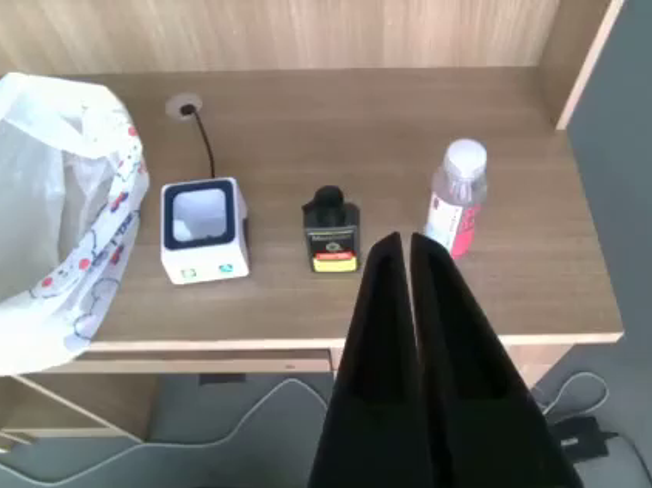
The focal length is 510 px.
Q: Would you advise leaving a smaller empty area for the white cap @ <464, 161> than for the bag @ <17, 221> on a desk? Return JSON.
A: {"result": "yes"}
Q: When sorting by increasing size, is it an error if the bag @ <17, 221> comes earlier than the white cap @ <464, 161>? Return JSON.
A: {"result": "yes"}
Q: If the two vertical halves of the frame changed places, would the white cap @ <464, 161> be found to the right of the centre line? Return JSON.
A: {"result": "no"}
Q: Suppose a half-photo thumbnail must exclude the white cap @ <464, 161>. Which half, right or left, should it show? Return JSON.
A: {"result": "left"}
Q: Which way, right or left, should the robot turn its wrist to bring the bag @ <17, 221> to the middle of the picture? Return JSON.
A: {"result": "left"}
